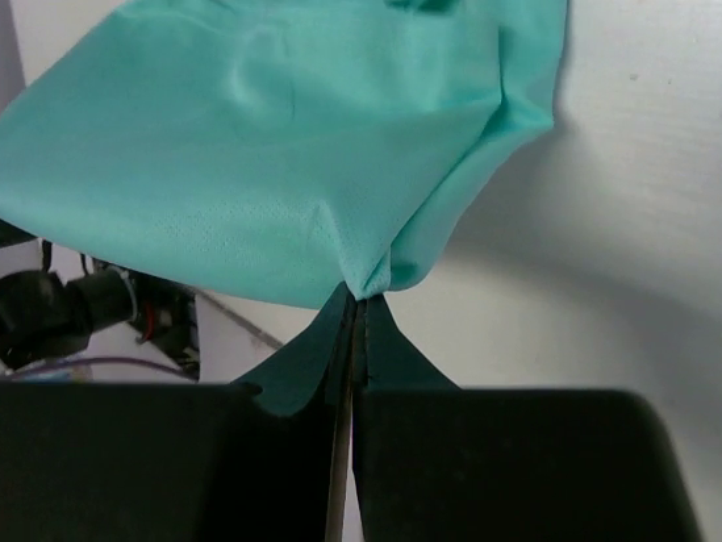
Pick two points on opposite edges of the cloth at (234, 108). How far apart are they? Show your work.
Physical span ≈ 25.1 cm
Edges: (8, 108), (551, 108)
Span in pixels = 551 − 8 = 543 px
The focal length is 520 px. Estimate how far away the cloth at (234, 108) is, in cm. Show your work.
Distance = focal length × physical span ÷ span in pixels = 520 × 25.1 ÷ 543 = 24.0 cm
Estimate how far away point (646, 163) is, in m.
0.216
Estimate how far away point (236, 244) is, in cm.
17.5
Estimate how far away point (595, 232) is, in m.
0.238
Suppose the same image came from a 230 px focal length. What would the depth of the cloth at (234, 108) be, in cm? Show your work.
Distance = focal length × physical span ÷ span in pixels = 230 × 25.1 ÷ 543 = 10.6 cm
